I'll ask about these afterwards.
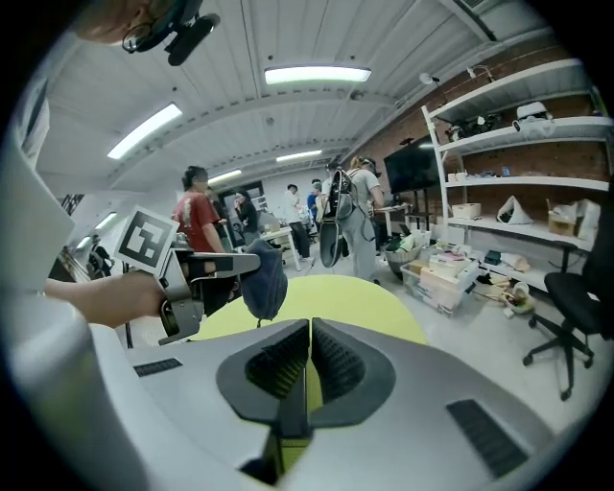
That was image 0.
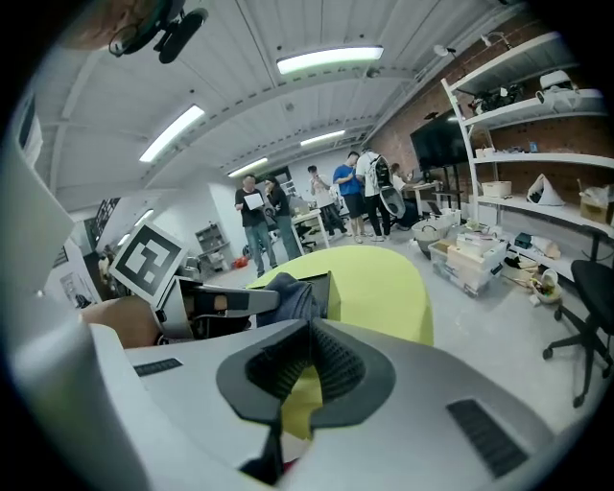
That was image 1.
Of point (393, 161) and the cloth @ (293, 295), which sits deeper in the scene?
Of point (393, 161) and the cloth @ (293, 295), the more remote from the camera is point (393, 161).
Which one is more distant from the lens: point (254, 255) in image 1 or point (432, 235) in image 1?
For point (254, 255) in image 1 versus point (432, 235) in image 1, the deeper object is point (254, 255) in image 1.
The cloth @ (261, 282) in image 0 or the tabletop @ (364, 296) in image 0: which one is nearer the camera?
The nearer to the camera, of the cloth @ (261, 282) in image 0 and the tabletop @ (364, 296) in image 0, is the cloth.
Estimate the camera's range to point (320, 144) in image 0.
The depth of point (320, 144) in image 0 is 3.89 m.
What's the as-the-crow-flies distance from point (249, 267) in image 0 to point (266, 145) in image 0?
The 3D distance between point (249, 267) in image 0 and point (266, 145) in image 0 comes to 4.31 m.
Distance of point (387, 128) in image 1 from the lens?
Relative to the camera, point (387, 128) in image 1 sits at a depth of 3.23 m.
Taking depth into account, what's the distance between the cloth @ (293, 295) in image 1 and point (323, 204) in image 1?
The straight-line distance between the cloth @ (293, 295) in image 1 and point (323, 204) in image 1 is 3.22 m.
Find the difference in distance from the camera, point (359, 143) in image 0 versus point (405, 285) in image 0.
From the viewpoint, point (359, 143) in image 0 is farther than point (405, 285) in image 0 by approximately 2.37 m.
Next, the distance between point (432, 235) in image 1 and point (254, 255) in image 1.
The 3D distance between point (432, 235) in image 1 and point (254, 255) in image 1 comes to 2.66 m.
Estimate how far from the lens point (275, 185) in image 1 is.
The depth of point (275, 185) in image 1 is 2.26 m.
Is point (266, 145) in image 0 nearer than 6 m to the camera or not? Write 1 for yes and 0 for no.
1
